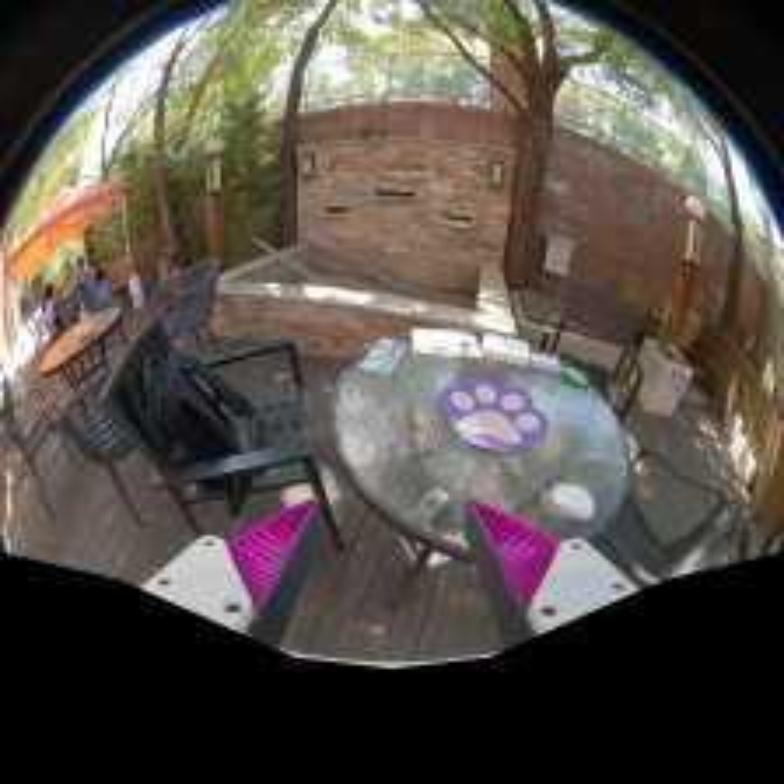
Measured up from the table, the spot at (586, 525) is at 0 centimeters.
